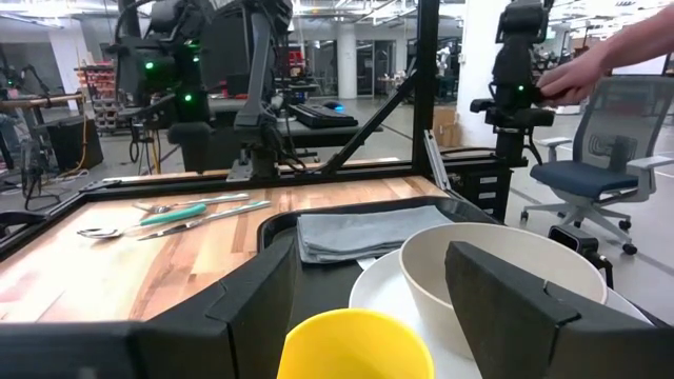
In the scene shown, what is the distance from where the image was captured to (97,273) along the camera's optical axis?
456mm

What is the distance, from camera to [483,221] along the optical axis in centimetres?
52.5

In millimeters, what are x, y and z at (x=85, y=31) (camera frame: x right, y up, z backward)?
(-3073, 1962, -4079)

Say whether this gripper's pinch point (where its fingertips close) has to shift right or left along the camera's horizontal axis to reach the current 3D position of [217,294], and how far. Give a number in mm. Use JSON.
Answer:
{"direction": "left", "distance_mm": 35}

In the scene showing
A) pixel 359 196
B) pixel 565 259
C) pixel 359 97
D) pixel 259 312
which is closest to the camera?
pixel 259 312

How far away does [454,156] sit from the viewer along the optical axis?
0.913 m

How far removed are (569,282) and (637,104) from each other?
2.240 meters

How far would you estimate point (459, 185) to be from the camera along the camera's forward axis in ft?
2.812

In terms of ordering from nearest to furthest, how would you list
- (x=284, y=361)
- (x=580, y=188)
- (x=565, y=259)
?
(x=284, y=361) → (x=565, y=259) → (x=580, y=188)

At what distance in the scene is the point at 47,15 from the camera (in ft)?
12.822

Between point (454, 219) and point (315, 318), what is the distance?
0.390 metres

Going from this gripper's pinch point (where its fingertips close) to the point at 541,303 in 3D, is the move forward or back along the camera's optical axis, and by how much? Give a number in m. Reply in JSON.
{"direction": "back", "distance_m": 0.045}

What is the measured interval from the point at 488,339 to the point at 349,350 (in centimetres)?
18.1

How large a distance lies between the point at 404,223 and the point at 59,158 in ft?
13.868

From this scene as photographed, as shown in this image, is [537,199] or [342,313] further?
[537,199]

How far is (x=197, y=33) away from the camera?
0.541 meters

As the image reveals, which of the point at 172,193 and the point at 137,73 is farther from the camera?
the point at 172,193

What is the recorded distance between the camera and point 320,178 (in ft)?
2.604

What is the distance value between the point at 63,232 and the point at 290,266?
0.677 m

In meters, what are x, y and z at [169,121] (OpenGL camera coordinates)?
(-0.277, 0.116, -0.550)

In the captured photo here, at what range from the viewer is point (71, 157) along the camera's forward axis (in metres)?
3.537

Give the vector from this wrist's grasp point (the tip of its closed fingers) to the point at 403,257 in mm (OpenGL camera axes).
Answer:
(53, -45, -230)

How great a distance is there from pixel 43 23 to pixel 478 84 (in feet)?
16.800

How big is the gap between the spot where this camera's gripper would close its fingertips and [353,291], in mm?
268

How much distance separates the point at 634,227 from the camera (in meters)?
2.282

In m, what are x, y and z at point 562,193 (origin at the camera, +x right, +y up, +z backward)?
(1.407, 0.000, -2.135)

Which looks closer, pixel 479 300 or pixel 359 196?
pixel 479 300
